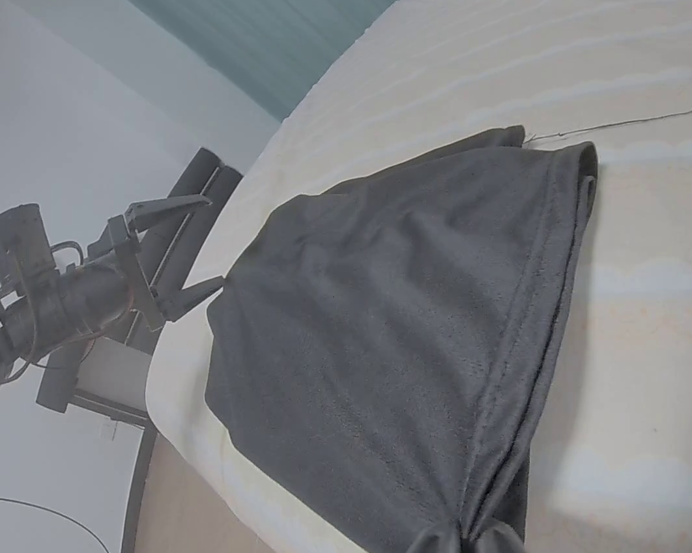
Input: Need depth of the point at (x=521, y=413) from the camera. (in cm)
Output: About 9.0 centimeters from the camera.
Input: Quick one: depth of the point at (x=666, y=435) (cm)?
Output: 6.3 centimeters.
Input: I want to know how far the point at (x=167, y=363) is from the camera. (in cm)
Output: It's roughly 53.5 centimeters from the lens.
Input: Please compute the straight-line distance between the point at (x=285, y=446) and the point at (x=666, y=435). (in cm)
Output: Somewhere around 17.7 centimeters.
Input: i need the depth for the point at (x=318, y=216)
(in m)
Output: About 0.277 meters.
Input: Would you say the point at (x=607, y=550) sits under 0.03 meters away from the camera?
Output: nope
